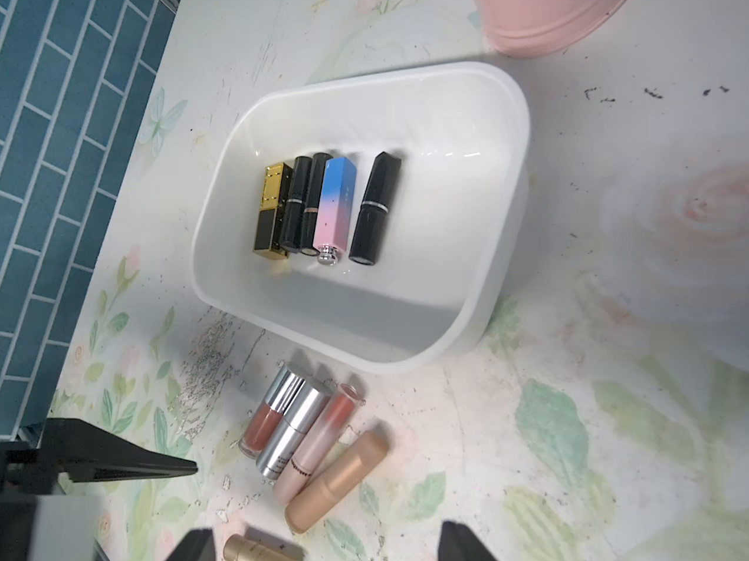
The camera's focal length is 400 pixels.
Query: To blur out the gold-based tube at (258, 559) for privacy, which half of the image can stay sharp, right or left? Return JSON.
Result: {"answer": "right"}
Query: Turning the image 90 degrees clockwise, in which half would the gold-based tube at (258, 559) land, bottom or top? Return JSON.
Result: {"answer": "top"}
